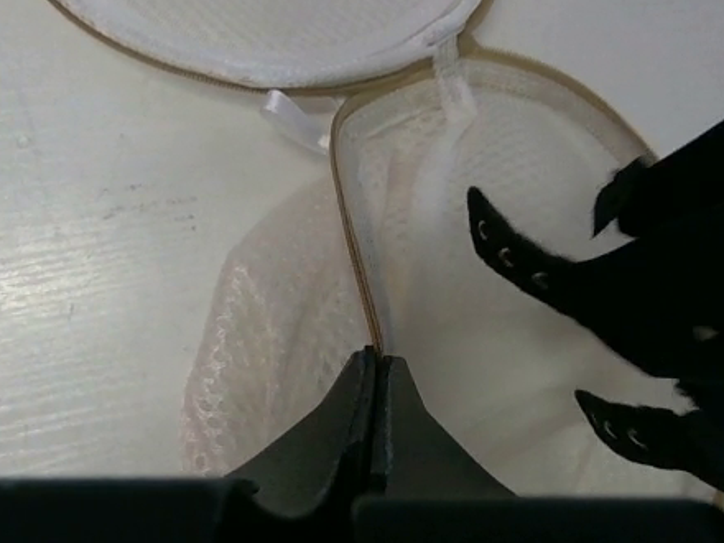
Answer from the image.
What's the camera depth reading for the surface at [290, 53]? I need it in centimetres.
21.2
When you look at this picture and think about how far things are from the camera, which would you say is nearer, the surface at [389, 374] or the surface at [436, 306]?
surface at [389, 374]
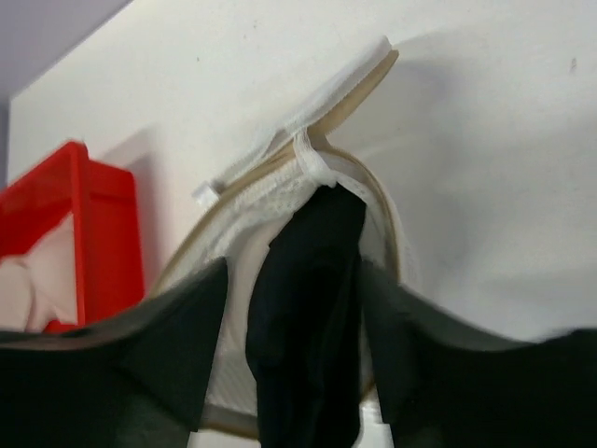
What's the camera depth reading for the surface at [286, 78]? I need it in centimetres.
33.9
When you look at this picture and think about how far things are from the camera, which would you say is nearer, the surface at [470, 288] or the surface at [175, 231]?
surface at [470, 288]
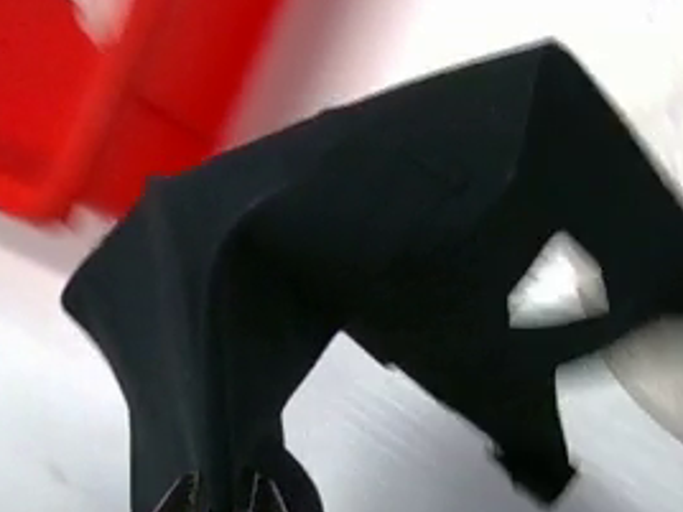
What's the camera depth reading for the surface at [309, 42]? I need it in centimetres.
41.3
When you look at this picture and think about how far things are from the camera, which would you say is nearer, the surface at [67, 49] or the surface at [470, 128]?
surface at [470, 128]
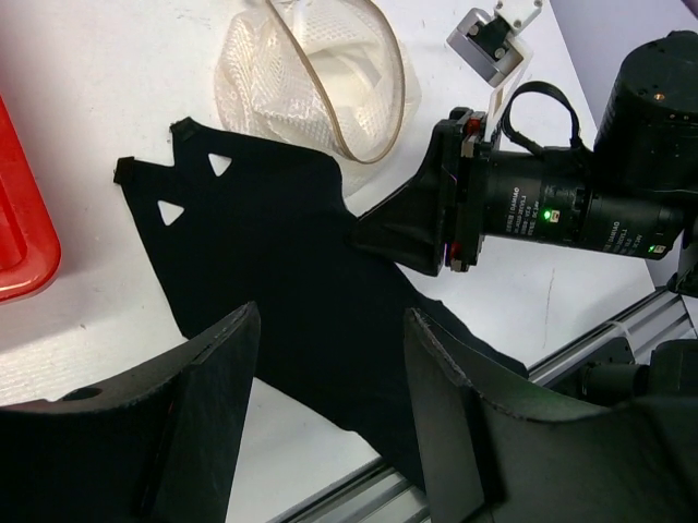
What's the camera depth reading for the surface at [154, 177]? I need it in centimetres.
30.4
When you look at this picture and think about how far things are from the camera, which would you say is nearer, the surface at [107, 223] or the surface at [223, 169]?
surface at [107, 223]
